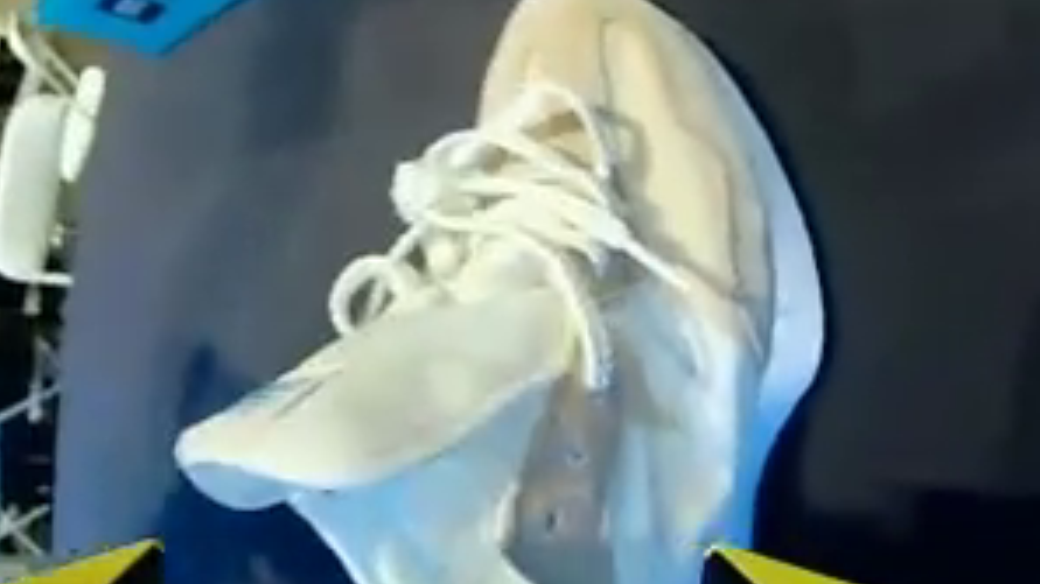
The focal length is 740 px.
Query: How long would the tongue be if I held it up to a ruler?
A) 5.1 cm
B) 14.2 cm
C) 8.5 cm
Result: C
